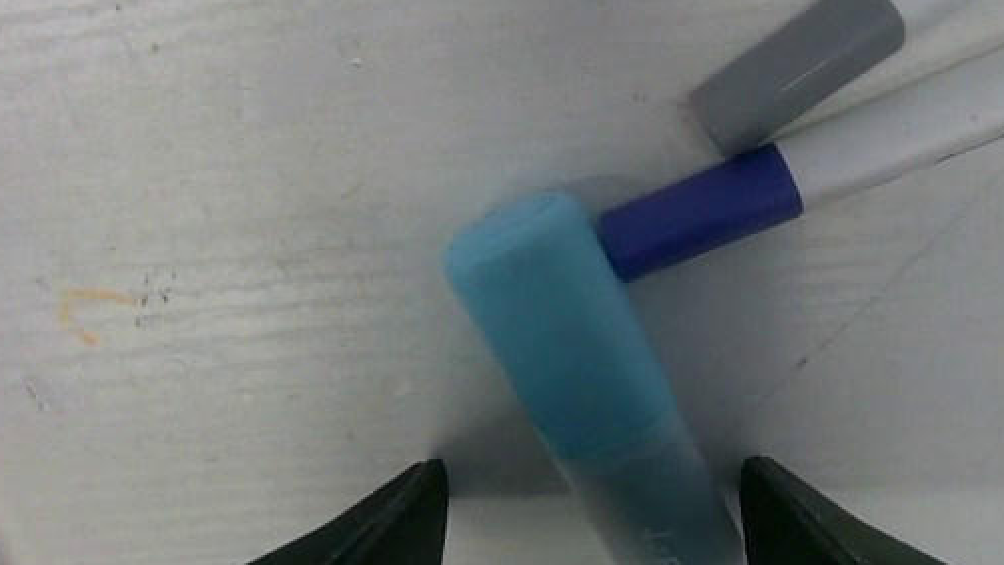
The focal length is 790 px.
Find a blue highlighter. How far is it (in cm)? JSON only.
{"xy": [530, 273], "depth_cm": 11.8}
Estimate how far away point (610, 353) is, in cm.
12.2
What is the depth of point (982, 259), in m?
0.134
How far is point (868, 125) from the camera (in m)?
0.121
